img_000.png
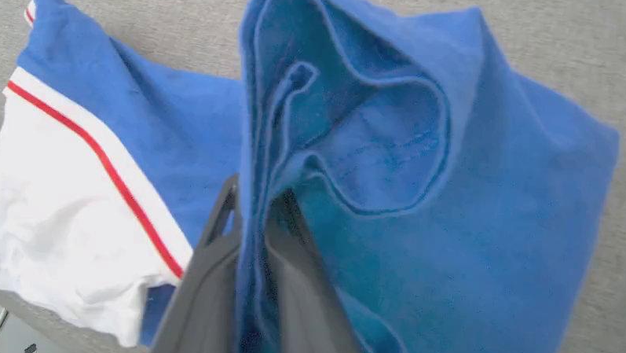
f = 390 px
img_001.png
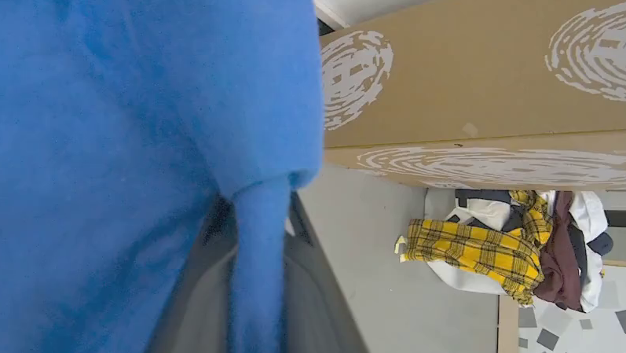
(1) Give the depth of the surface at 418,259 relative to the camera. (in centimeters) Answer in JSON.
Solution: {"result_cm": 109.1}
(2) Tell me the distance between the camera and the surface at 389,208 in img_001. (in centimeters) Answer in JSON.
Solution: {"result_cm": 107.7}
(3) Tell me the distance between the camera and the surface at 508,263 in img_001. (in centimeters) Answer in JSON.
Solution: {"result_cm": 100.2}
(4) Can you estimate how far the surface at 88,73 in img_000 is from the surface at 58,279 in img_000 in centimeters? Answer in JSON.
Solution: {"result_cm": 11.1}
